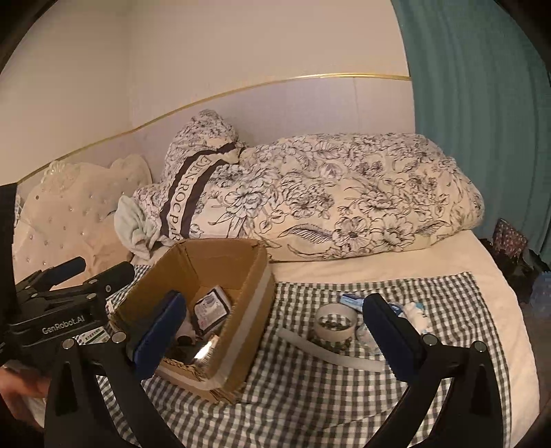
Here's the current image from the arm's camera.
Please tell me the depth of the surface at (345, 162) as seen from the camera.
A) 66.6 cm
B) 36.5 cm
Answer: A
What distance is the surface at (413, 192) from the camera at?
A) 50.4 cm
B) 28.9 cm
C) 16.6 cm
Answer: A
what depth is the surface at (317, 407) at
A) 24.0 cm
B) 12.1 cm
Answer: A
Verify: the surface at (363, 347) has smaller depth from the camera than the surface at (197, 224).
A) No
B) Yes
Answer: B
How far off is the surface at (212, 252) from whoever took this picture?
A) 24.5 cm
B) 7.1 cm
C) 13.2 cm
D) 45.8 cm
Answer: D
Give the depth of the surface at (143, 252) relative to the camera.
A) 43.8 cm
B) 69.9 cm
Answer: B
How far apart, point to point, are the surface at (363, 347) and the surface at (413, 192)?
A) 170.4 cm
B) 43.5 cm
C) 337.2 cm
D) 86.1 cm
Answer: B
